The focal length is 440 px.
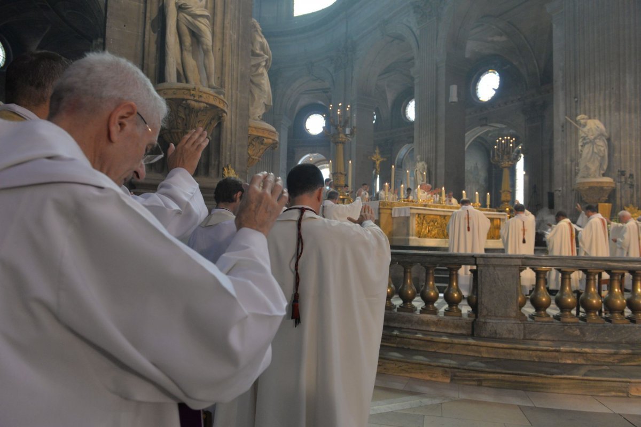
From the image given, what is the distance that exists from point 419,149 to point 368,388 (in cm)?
1719

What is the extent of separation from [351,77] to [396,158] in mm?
9193

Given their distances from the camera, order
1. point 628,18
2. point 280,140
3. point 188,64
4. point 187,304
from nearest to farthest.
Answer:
point 187,304
point 188,64
point 628,18
point 280,140

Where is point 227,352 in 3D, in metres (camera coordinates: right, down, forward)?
(-0.17, 0.25, 0.79)

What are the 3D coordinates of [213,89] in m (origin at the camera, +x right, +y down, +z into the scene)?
(-1.45, -1.70, 6.07)

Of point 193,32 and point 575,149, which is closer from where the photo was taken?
point 193,32

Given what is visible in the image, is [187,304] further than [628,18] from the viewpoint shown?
No

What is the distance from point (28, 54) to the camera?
75.3 inches

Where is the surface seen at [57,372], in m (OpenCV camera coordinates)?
(-0.47, 0.28, 0.79)

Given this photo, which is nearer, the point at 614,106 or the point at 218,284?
the point at 218,284

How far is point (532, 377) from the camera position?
3902mm

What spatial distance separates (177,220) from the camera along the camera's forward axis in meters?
1.76

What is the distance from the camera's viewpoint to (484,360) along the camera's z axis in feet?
13.9

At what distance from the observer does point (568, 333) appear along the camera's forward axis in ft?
14.7

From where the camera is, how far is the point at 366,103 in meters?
24.0

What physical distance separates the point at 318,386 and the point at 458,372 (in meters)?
2.22

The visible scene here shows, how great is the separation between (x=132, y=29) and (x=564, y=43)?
14.5 m

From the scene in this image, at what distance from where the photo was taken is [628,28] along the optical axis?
13.2m

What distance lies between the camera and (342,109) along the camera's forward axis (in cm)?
2445

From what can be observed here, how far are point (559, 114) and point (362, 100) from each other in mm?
10912

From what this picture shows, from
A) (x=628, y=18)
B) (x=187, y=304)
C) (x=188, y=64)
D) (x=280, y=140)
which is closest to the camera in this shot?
(x=187, y=304)

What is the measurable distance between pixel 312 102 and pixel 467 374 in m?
31.9

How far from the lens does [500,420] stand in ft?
10.5
